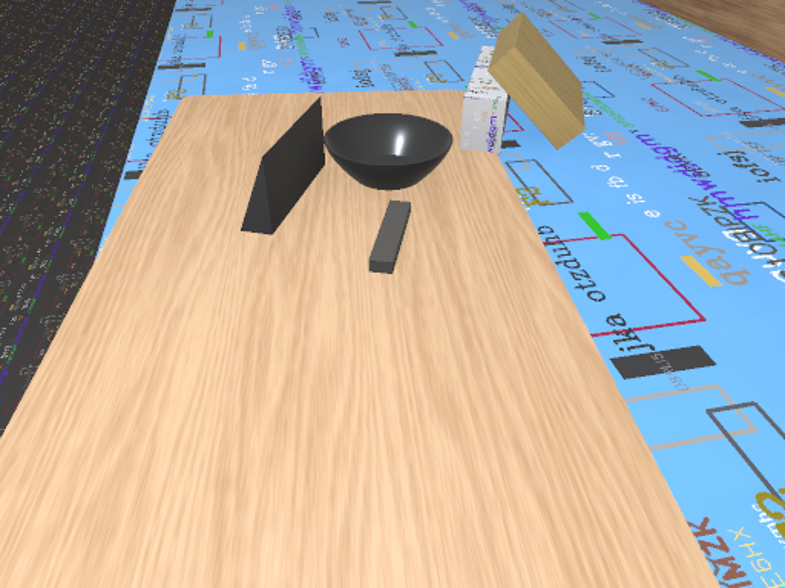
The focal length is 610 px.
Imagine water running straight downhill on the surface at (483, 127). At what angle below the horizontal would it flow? 90°
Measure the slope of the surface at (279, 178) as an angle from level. 90°
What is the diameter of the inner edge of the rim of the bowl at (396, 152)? 0.086 m
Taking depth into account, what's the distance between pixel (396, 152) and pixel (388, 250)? 0.139 m
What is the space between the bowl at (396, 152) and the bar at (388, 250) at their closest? 0.017 m
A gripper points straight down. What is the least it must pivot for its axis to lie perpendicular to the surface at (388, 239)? 1°
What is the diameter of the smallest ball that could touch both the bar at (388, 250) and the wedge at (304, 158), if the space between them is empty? 0.063 m
